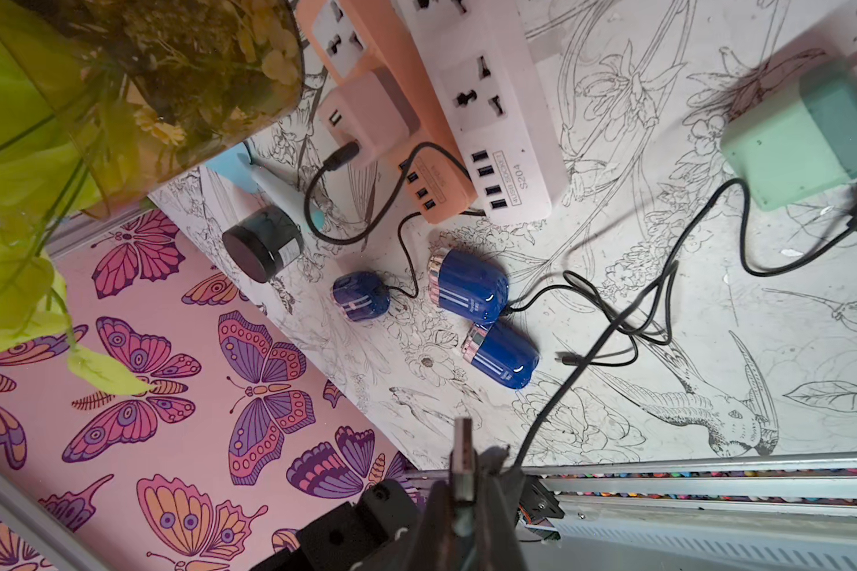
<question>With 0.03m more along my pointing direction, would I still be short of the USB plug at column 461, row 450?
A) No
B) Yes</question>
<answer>A</answer>
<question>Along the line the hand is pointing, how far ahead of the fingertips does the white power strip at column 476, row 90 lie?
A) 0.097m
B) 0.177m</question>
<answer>B</answer>
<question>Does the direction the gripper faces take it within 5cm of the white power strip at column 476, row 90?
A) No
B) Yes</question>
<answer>A</answer>
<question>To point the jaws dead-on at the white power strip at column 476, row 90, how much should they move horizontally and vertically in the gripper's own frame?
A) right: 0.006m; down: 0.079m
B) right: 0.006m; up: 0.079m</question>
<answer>B</answer>
